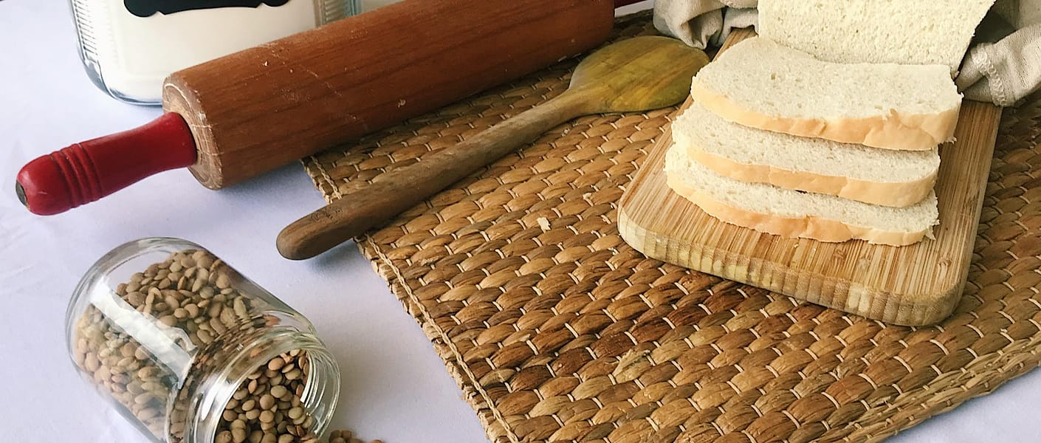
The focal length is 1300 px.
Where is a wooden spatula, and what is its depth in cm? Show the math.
Pixel: (437, 170)
Endpoints: (278, 249), (696, 49)
Size in the image = √((696 − 278)² + (249 − 49)²) = 463 px
True size ≈ 24.1 cm
Depth = focal length × true size ÷ size in the image = 1300 × 24.1 ÷ 463 = 67.7 cm
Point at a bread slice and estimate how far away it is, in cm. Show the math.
Pixel: (796, 208)
Endpoints: (667, 181), (929, 233)
Size in the image = √((929 − 667)² + (233 − 181)²) = 267 px
True size ≈ 12.0 cm
Depth = focal length × true size ÷ size in the image = 1300 × 12.0 ÷ 267 = 58.4 cm
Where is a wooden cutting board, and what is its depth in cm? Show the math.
Pixel: (815, 261)
Endpoints: (624, 239), (974, 236)
Size in the image = √((974 − 624)² + (239 − 236)²) = 350 px
True size ≈ 15.7 cm
Depth = focal length × true size ÷ size in the image = 1300 × 15.7 ÷ 350 = 58.3 cm
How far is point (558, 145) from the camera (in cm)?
68.2
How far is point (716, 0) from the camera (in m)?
0.73
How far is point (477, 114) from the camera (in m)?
0.71
